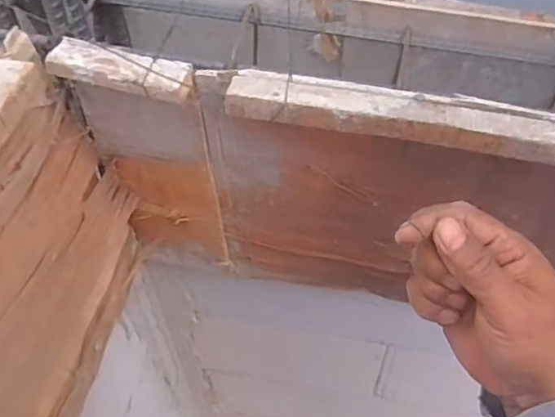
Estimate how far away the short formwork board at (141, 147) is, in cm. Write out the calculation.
Endpoints: (105, 46), (225, 262)
Actual size ≈ 24.1 cm
Size in pixels = √((225 - 105)² + (262 - 46)²) = 247 px
Focal length ≈ 570 px
Depth = focal length · actual size / size in pixels = 570 · 24.1 / 247 = 55.6 cm
